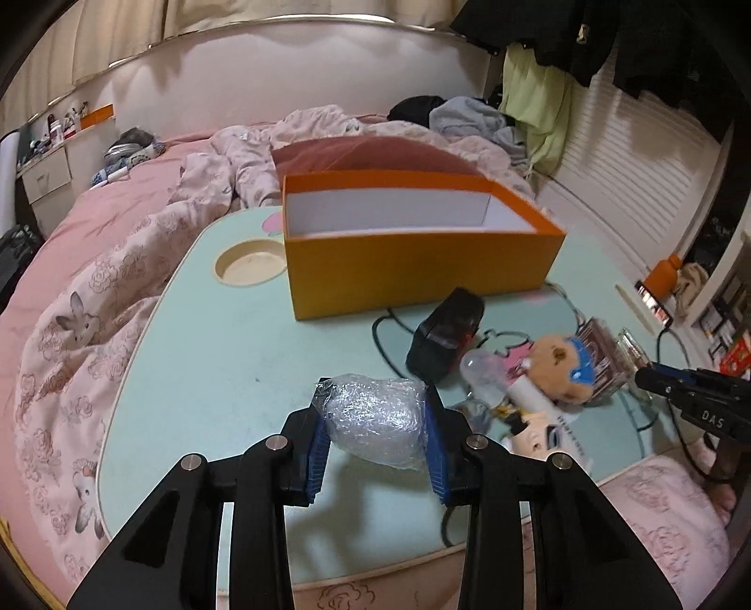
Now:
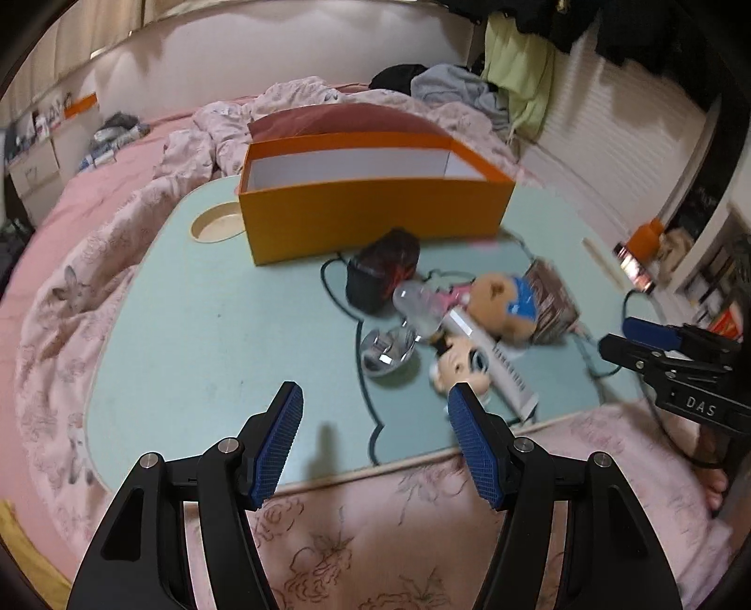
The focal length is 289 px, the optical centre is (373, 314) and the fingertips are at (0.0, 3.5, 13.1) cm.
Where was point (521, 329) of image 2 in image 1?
[581, 394]
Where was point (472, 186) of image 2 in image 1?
[525, 239]
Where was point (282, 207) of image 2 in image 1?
[331, 257]
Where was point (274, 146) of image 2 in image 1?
[312, 180]
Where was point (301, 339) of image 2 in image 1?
[360, 413]
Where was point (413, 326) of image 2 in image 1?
[479, 397]
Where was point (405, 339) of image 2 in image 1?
[478, 414]
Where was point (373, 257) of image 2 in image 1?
[445, 326]
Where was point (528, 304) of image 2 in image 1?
[587, 368]
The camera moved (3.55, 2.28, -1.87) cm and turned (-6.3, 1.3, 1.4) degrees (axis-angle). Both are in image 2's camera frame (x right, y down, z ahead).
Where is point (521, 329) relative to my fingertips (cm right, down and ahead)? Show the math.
In image 1: (581, 394)
Lens distortion: too large to triangulate
Depth by eye ≈ 17.2 cm
Right of the camera ≈ 9.7 cm
Down from the camera ≈ 1.0 cm
From the fingertips = (right, down, depth) - fingertips = (9.7, 1.0, 17.2) - (0.0, 3.5, 13.1) = (9.7, -2.5, 4.1) cm
Between the fingers? no
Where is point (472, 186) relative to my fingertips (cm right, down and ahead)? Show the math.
In image 1: (525, 239)
Lens distortion: too large to triangulate
Depth by eye ≈ 21.7 cm
Right of the camera ≈ 8.4 cm
Down from the camera ≈ -10.9 cm
From the fingertips = (right, down, depth) - fingertips = (8.4, -10.9, 21.7) - (0.0, 3.5, 13.1) = (8.4, -14.4, 8.6) cm
Between the fingers? no
